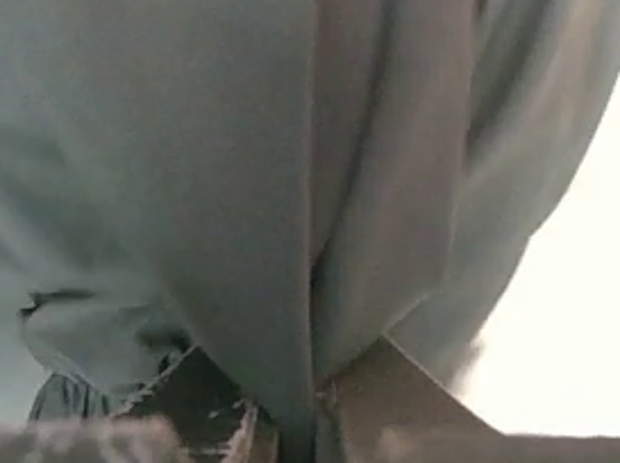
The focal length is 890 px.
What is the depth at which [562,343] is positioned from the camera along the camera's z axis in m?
0.268

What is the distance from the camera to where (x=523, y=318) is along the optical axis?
268 mm

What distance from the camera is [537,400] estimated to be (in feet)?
0.882

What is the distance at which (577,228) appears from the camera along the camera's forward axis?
10.48 inches

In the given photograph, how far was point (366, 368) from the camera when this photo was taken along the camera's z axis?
0.315 ft

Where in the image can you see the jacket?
(148, 5)

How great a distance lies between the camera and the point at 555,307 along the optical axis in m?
0.268

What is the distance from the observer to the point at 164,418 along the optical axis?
0.270ft

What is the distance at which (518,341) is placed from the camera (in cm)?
26.9
